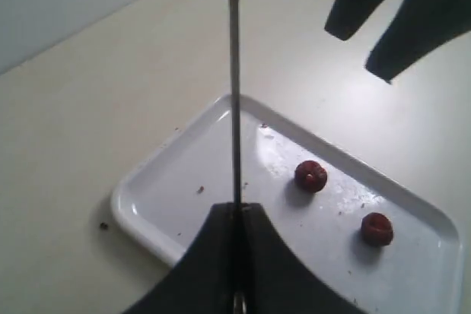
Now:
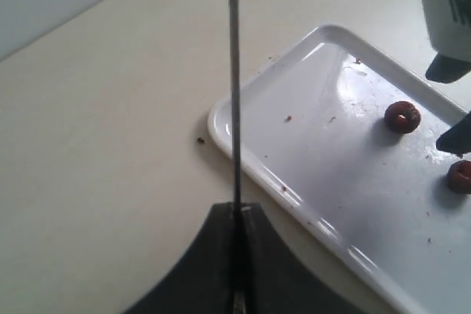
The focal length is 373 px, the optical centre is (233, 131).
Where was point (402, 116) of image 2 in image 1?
[310, 175]
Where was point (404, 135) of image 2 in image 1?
[315, 194]
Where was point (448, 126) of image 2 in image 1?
[354, 180]
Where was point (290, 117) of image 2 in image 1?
[202, 188]
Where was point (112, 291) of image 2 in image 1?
out of view
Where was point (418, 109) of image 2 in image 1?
[324, 166]
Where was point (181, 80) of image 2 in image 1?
[79, 161]
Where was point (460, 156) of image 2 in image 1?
[369, 208]
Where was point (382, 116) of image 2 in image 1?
[292, 177]
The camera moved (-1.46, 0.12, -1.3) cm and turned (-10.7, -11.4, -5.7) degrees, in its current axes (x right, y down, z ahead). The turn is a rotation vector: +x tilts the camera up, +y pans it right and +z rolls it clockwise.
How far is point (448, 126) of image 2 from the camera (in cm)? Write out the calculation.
Same point in image 1: (354, 180)
Lens distortion: small
Without the rotation = (354, 180) rotated by (10.7, 11.4, 5.7) degrees = (439, 128)
Disparity in x = 439 - 448 = -9 px, too small to triangulate
Depth by eye: about 34.1 cm
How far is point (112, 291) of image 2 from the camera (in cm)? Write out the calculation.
Same point in image 1: out of view, so can't triangulate
Depth by eye: about 24.0 cm
